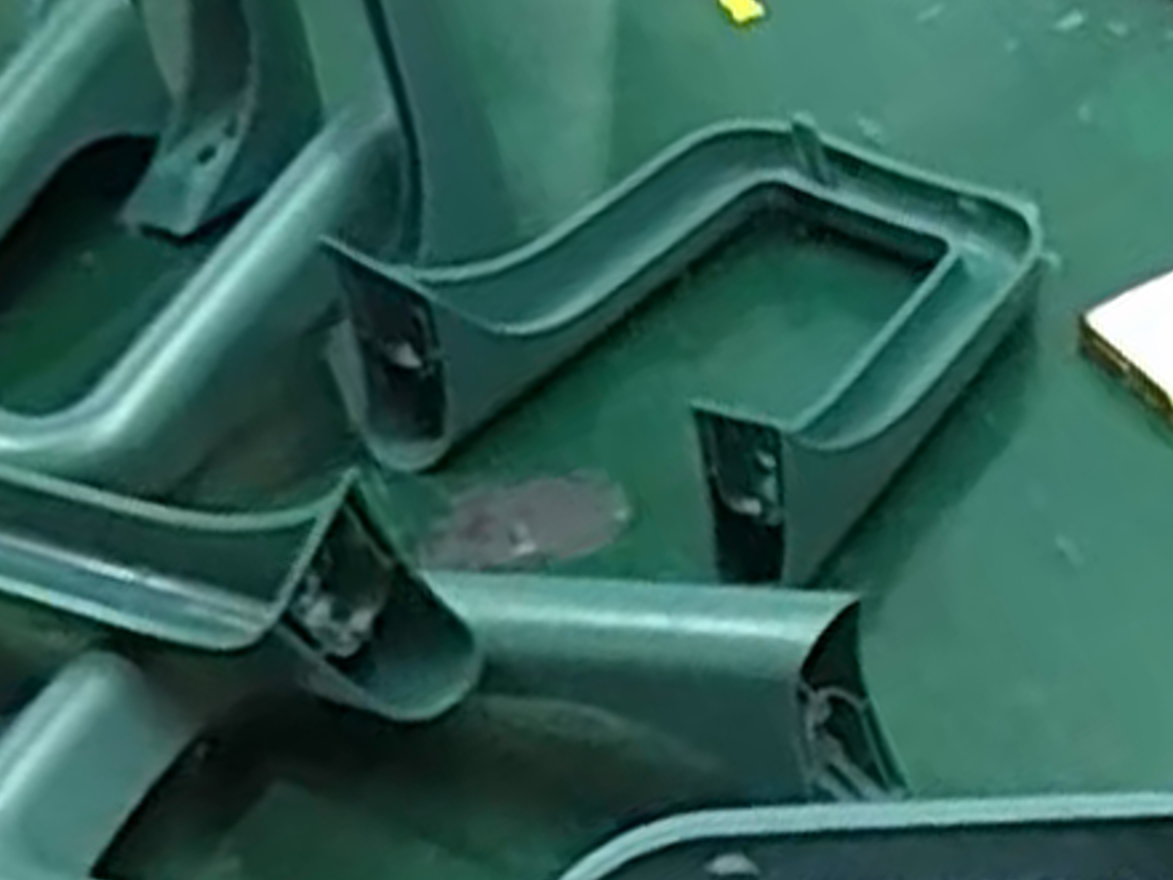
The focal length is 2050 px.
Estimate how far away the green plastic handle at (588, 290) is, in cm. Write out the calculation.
Endpoints: (334, 263), (1044, 263)
True size ≈ 17.9 cm
Apparent size = 1044 - 334 = 710 px
Distance from the camera = focal length × true size / apparent size = 2050 × 17.9 / 710 = 51.7 cm
